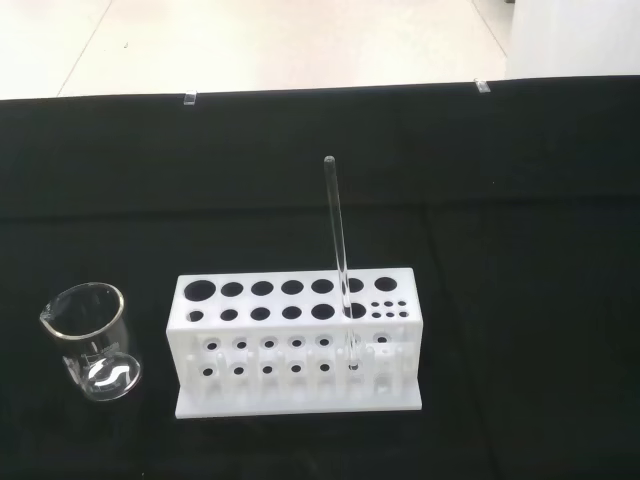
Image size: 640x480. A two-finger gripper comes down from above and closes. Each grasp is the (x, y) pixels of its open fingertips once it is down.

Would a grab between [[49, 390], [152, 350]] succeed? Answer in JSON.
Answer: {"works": false, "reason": "slips"}

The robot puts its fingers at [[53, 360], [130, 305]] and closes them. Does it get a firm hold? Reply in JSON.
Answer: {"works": true}

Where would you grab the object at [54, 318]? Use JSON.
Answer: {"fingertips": [[40, 353], [140, 312]]}

